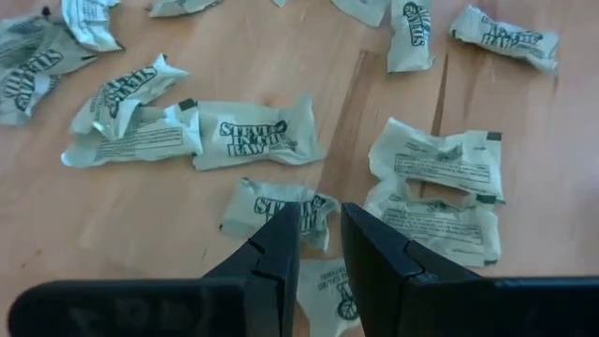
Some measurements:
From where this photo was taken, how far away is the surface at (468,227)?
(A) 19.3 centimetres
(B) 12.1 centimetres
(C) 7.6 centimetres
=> B
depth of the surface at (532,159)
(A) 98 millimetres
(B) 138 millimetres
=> B
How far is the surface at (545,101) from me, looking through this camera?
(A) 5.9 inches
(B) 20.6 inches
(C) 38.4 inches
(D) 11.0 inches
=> A
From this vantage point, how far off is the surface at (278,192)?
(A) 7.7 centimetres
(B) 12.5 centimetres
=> B
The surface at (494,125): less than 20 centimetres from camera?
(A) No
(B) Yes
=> B
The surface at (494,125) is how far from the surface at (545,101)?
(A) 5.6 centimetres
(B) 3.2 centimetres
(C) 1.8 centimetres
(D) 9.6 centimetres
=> B
